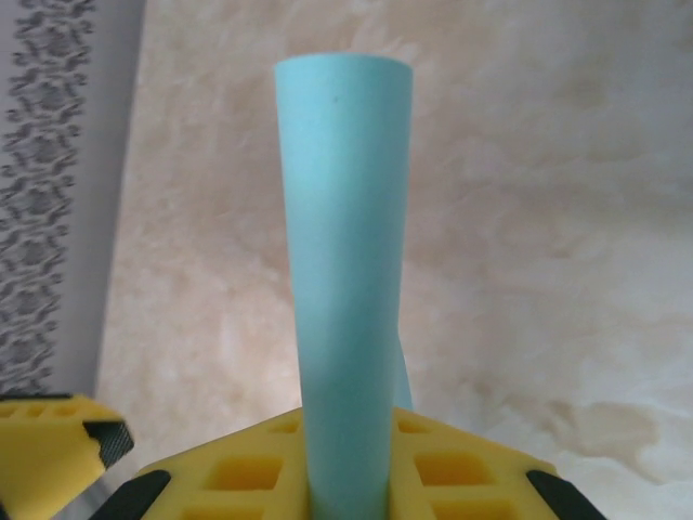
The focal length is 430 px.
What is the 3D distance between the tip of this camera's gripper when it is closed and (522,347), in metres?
0.135

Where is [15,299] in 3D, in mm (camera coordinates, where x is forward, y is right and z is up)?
(484, -381, -40)

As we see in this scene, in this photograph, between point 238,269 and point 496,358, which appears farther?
point 238,269

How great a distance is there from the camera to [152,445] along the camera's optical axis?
42.8 cm

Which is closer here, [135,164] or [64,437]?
[64,437]

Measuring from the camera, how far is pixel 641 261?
0.172m

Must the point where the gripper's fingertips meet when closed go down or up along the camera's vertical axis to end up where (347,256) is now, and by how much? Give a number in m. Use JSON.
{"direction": "up", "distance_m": 0.036}

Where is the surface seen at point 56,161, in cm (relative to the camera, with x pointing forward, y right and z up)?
(49.0, -33.7, 11.9)

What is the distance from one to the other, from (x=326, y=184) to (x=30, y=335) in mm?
593

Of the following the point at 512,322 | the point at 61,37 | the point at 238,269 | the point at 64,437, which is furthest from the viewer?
the point at 61,37

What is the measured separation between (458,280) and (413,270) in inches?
1.11

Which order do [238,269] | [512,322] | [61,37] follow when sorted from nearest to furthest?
[512,322]
[238,269]
[61,37]

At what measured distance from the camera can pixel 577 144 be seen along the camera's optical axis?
189 millimetres

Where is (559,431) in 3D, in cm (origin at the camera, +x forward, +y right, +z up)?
(18.9, 9.5, -7.5)

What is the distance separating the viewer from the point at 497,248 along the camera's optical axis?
0.691 ft

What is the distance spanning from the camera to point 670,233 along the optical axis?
16.6 cm

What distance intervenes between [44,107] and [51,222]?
12.9 cm

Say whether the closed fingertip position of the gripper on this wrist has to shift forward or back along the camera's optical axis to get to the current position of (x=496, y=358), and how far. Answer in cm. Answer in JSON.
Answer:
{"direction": "forward", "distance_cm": 11.5}

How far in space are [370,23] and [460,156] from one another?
0.114 metres

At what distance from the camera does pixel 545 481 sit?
0.198 ft

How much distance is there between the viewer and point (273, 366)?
12.35 inches

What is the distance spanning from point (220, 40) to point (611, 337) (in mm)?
380

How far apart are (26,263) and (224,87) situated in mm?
324

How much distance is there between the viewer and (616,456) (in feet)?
0.572

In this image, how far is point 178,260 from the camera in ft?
1.344

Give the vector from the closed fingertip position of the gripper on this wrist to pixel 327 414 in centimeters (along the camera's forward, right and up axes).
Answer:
(-3.6, -0.3, 1.5)

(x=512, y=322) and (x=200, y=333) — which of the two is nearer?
(x=512, y=322)
